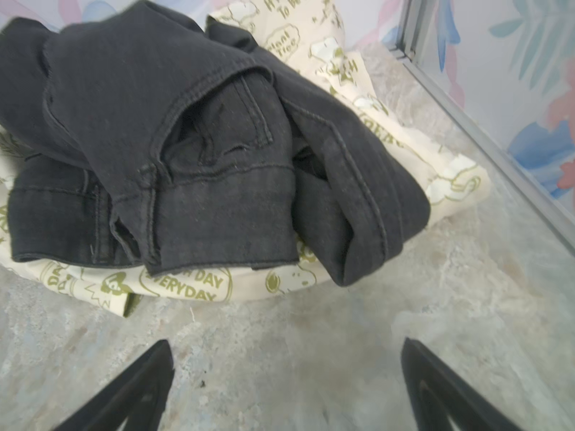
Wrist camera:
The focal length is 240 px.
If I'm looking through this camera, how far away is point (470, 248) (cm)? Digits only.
18.0

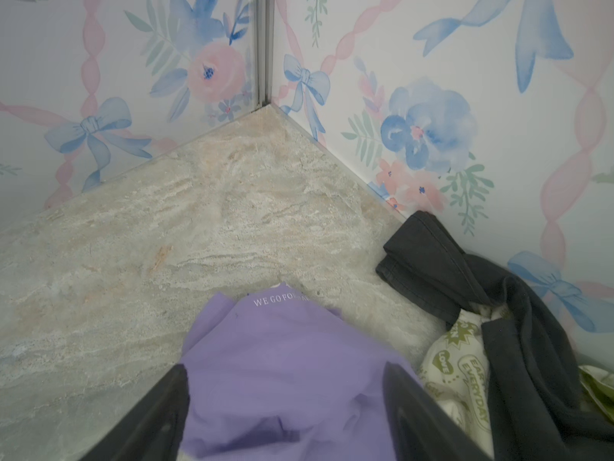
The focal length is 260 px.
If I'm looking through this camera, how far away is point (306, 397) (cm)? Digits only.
28.5

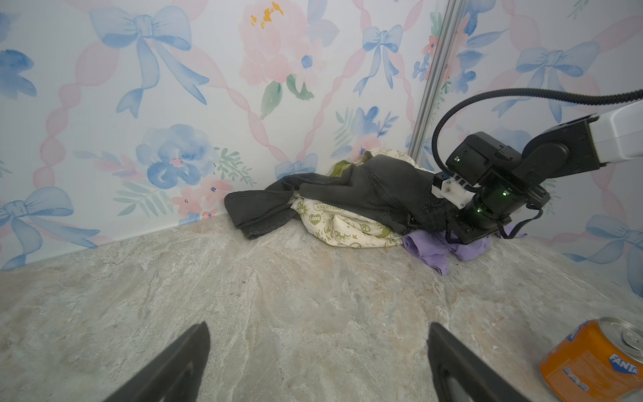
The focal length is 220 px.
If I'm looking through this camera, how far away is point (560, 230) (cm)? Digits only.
59.0

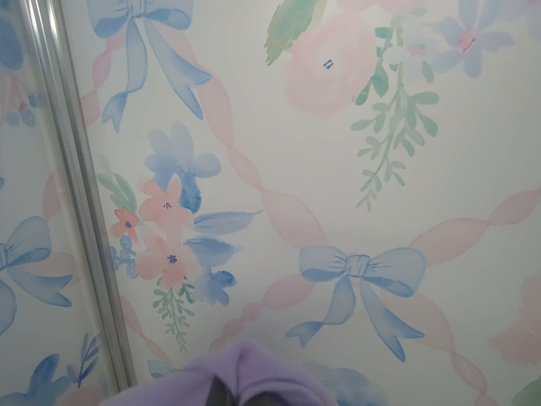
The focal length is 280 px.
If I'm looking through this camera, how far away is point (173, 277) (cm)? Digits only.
42.4

